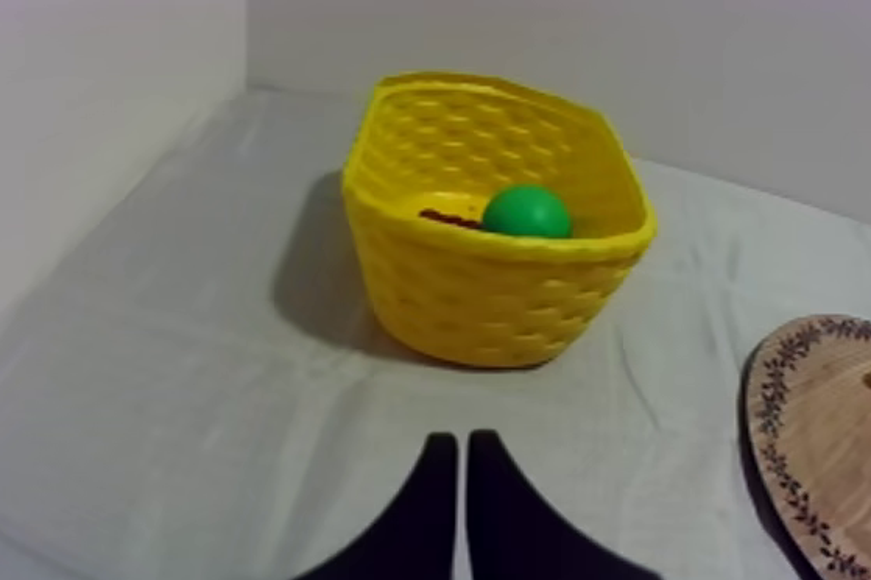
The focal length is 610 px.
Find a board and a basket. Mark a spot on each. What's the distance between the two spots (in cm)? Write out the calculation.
Board: at (865, 473), depth ≈ 32.5 cm
Basket: at (486, 298), depth ≈ 32.7 cm
Gap across the image ≈ 28.8 cm
Depth gap = 32.7 − 32.5 = 0.2 cm
Straight-line distance = √(gap across the image² + depth gap²) = √(28.8² + 0.2²) = 28.8 cm
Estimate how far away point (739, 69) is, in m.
0.567
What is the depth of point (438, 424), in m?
0.347
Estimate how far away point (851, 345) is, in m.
0.421
